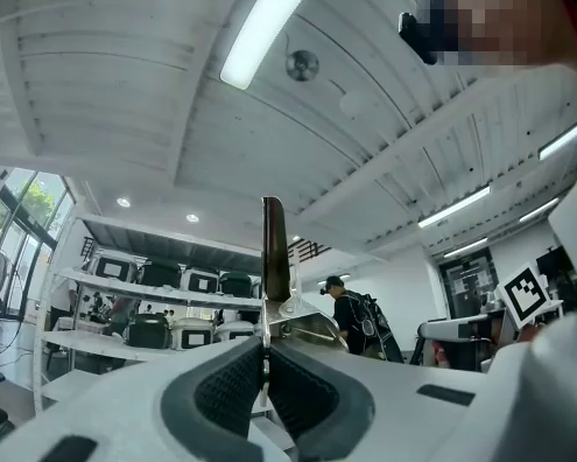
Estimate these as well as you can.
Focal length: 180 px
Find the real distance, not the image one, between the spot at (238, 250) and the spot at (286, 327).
Approx. 1.39 metres
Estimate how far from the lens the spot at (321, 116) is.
Approx. 1.54 metres
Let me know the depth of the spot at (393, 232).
Approx. 3.60 metres
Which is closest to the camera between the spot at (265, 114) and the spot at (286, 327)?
The spot at (286, 327)
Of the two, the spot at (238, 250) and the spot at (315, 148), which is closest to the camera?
The spot at (238, 250)
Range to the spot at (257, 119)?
Approx. 1.51 metres
